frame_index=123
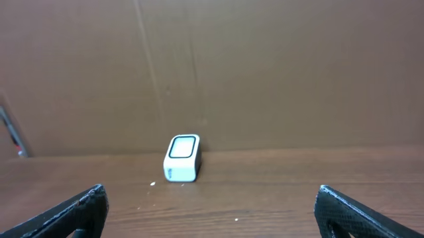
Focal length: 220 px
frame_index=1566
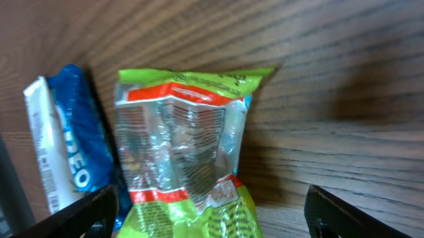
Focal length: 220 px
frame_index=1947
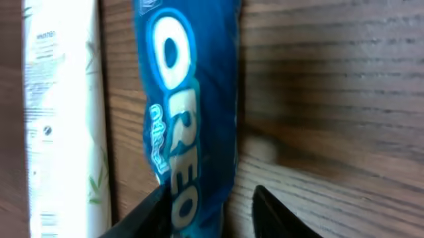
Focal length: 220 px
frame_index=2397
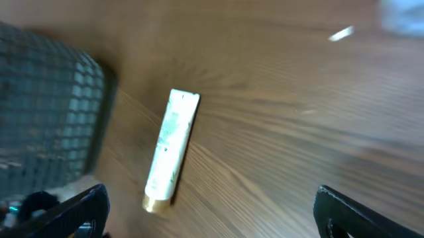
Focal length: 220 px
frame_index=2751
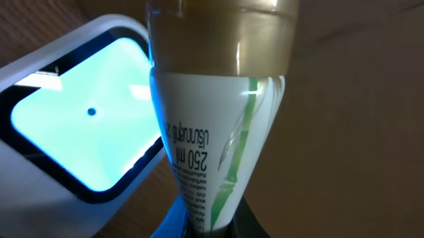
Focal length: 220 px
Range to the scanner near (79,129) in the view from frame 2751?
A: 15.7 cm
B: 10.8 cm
B

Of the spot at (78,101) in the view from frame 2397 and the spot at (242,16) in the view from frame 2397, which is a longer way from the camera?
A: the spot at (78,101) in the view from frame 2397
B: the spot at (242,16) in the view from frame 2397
A

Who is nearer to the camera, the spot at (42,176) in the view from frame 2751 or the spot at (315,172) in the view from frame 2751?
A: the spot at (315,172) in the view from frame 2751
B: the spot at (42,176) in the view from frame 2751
B

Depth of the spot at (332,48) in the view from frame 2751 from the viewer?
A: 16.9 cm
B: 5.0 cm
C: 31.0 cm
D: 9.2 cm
A

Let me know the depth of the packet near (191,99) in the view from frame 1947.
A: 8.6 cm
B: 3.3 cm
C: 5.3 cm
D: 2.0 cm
A

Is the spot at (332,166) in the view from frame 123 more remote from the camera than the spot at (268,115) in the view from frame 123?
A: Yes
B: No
B

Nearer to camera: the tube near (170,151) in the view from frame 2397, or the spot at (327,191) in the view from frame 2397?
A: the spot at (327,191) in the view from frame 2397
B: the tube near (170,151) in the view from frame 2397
A

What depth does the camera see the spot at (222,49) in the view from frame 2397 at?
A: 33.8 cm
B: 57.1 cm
A

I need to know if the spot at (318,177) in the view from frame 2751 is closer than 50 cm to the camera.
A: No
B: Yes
B

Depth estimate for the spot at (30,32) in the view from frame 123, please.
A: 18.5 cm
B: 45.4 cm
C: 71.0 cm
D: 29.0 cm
C

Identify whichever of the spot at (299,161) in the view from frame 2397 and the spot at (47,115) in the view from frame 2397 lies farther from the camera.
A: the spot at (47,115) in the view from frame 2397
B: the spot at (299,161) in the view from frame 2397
A

